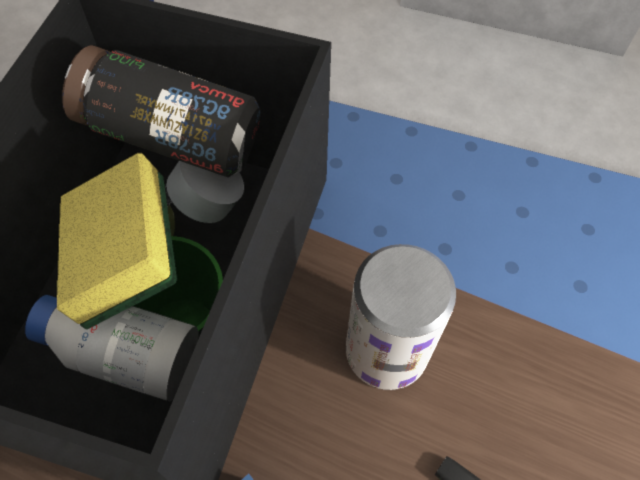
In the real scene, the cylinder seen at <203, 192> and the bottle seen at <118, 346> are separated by 135 millimetres, point to point.
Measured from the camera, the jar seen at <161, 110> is 440 millimetres away.
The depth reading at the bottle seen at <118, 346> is 390 millimetres.
